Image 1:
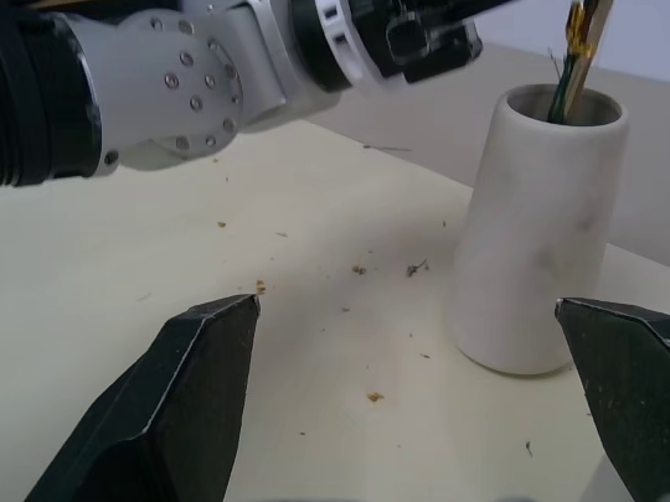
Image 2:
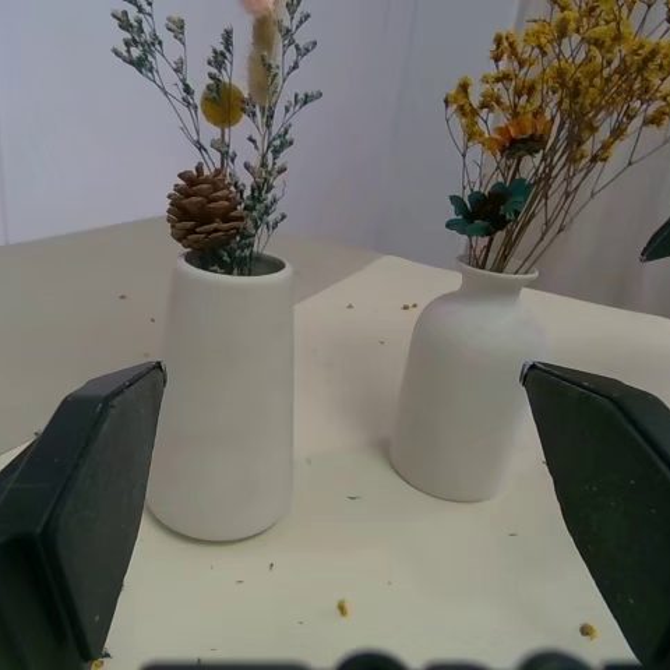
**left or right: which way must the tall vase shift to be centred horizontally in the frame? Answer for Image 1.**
left

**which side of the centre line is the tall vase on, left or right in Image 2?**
left

